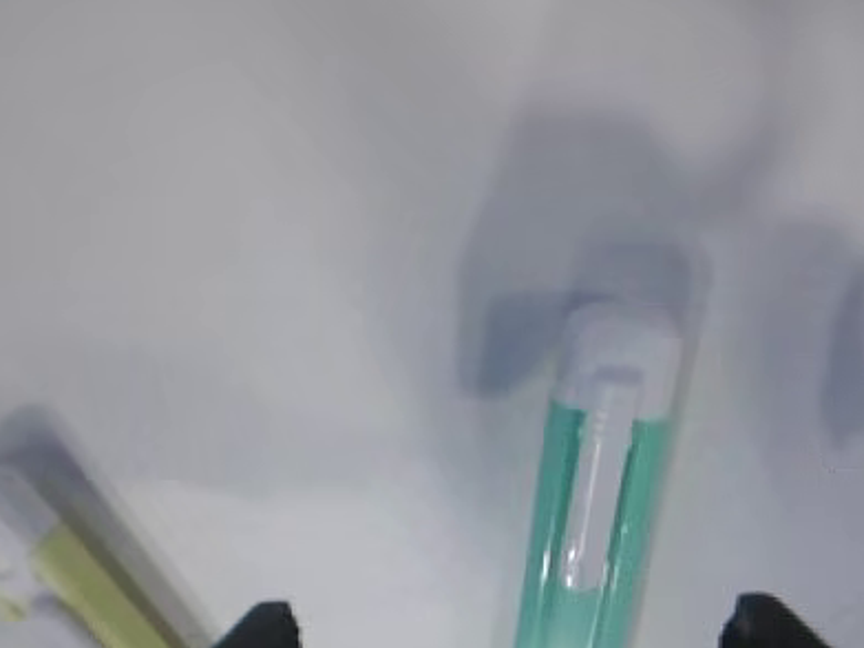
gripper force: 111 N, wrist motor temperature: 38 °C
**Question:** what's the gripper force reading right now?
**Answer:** 111 N

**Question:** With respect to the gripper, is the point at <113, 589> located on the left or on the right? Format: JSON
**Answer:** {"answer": "left"}

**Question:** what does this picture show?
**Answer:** a blurry close-up of a green pen-like object with a white end and clip, with part of a yellowish one in the corner and two dark gripper tips at the bottom edge.

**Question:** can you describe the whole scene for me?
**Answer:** a slim green object with a whitish end and clip, probably a pen or marker, lies on a pale surface, and a yellow-green and white object is partly in view at the lower left. soft bluish-grey shadows fall across the surface. two dark tips, likely the gripper's, poke in from the bottom edge.

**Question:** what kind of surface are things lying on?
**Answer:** a plain whitish-grey surface with soft shadows on it.

